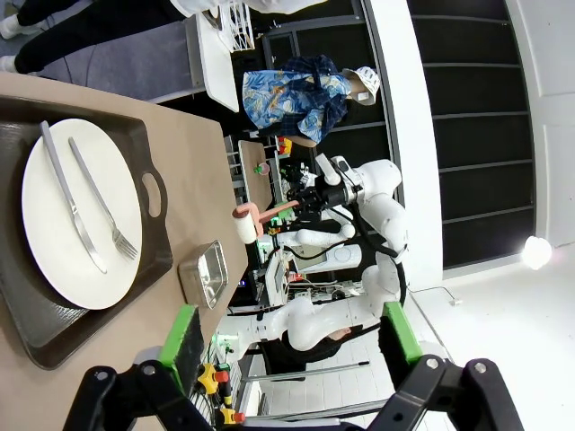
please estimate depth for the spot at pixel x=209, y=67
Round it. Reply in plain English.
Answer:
It's about 1.2m away.
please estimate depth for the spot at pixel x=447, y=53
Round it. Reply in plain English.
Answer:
It's about 4.1m away.
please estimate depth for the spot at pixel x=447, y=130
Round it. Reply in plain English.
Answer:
It's about 4.5m away.
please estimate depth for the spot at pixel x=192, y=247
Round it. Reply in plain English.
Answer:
It's about 0.8m away.
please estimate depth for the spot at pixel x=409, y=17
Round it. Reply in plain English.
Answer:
It's about 3.9m away.
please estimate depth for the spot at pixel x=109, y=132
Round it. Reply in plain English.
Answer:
It's about 0.5m away.
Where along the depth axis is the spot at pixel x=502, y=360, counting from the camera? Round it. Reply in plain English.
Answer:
2.8m from the camera.
